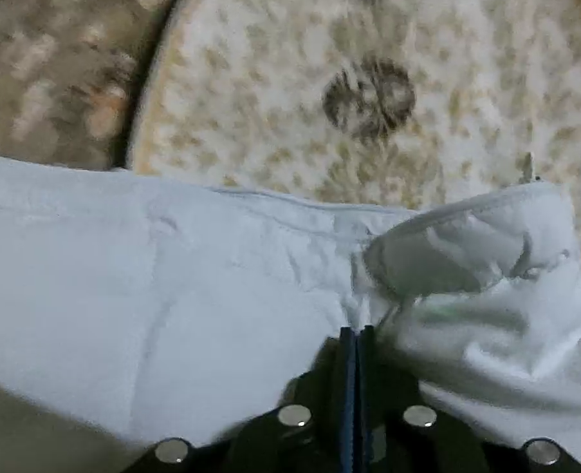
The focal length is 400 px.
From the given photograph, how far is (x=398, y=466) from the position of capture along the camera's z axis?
0.230 feet

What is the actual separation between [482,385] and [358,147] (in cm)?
12.3

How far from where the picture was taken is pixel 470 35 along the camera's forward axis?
0.187m

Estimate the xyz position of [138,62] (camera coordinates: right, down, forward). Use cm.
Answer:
(-10.3, -11.1, 22.8)

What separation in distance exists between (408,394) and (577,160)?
14.9 cm

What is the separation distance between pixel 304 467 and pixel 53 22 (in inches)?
15.14

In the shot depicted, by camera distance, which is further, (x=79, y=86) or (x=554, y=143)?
(x=79, y=86)

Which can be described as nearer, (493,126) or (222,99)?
(493,126)

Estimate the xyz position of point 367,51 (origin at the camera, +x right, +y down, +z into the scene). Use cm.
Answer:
(4.0, -10.3, 20.0)

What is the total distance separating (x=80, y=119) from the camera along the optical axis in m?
0.222

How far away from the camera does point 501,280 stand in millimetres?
115

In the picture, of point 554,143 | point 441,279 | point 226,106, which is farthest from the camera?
point 226,106

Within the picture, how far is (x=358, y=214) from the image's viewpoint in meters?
0.160

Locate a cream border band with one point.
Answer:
(388, 37)

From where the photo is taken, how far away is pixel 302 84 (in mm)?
203

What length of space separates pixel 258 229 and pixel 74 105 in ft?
0.557

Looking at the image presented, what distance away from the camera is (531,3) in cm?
18.3

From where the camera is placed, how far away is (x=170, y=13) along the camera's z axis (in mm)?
242
